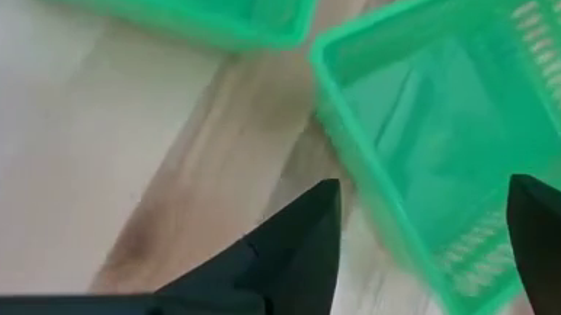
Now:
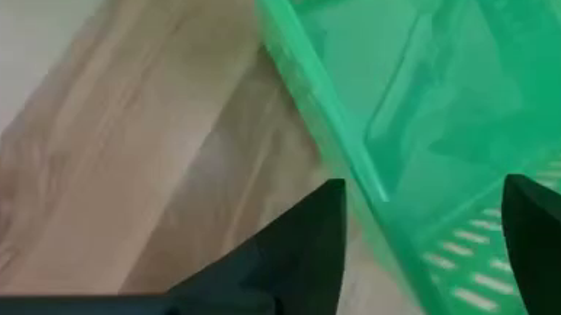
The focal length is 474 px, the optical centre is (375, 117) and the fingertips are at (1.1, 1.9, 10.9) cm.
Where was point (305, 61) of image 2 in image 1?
[352, 128]
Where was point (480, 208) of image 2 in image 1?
[475, 217]
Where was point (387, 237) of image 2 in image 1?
[404, 242]
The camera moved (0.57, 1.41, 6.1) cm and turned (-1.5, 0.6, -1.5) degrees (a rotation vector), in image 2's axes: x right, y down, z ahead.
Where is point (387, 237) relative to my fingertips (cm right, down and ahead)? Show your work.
Same point in image 1: (404, 242)
Lens distortion: small
Corrected for the turn = (404, 242) rotated by (1.5, -0.6, 1.5) degrees = (396, 229)
Parallax in x = 396 - 387 = 9 px, too small to triangulate
Depth by eye ~ 10.7 cm
Right of the camera = (x - centre x) * depth / focal length = (387 - 375) * 10.7 / 474 = 0.3 cm
Down from the camera = (y - centre y) * depth / focal length = (237 - 117) * 10.7 / 474 = 2.7 cm
From the fingertips = (right, down, depth) - fingertips = (0.3, 2.7, 10.7) - (1.1, 1.9, 10.9) = (-0.8, 0.8, -0.2) cm
Would the fingertips close on that exact spot? yes
